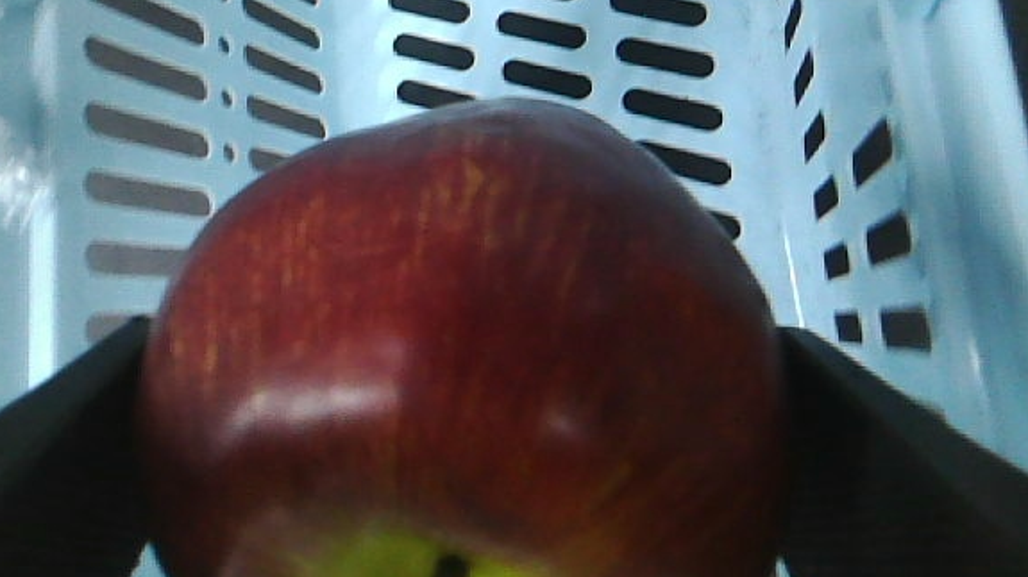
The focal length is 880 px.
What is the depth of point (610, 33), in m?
0.279
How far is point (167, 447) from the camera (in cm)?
9.2
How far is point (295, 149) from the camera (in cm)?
28.0
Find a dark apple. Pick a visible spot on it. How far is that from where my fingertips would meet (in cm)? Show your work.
Where the fingertips would meet: at (475, 391), depth ≈ 12.0 cm
Dark apple: at (462, 374), depth ≈ 8.0 cm
Ahead = object depth - fingertip depth = 8.0 - 12.0 = -4.0 cm
Right of the fingertips ≈ -0.1 cm
Down from the fingertips ≈ -1.2 cm
Straight-line distance = √(ahead² + right² + down²) = √((-4.0)² + (-0.1)² + (-1.2)²) = 4.2 cm
